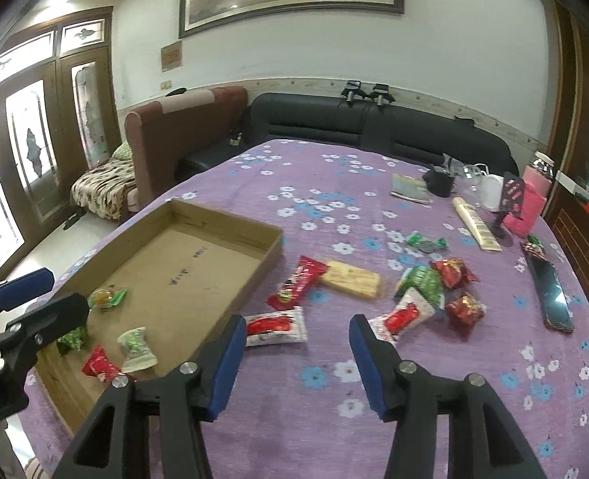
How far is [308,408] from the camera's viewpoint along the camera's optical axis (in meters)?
0.16

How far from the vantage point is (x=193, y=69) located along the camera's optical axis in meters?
1.70

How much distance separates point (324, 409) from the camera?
0.506ft

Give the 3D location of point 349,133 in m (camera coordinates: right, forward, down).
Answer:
(0.331, 1.353, -0.647)

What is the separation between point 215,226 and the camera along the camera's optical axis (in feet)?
1.05

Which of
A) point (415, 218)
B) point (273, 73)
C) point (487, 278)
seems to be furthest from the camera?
point (273, 73)

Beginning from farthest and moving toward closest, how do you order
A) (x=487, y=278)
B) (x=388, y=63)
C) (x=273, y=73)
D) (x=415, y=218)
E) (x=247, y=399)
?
1. (x=273, y=73)
2. (x=388, y=63)
3. (x=415, y=218)
4. (x=487, y=278)
5. (x=247, y=399)

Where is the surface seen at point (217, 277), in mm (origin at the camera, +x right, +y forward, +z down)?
(-87, 264, 42)

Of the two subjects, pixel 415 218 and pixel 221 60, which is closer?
pixel 415 218

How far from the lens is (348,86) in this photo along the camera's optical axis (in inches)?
51.50

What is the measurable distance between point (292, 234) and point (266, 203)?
0.306 ft

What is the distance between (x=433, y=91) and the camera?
117.4cm

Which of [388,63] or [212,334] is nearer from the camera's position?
[212,334]

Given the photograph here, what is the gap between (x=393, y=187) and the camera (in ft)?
1.52

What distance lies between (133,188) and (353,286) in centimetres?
164.0

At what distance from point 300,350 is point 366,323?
11.8cm

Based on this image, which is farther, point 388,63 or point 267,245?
point 388,63

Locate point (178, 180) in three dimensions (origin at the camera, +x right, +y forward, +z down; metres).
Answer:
(-0.711, 1.353, -0.374)

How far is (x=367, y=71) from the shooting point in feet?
4.21

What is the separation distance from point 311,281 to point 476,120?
5.576 feet

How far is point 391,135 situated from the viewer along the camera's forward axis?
1.26 meters

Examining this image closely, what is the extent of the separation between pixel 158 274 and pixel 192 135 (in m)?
1.34

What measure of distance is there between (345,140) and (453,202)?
109.1cm
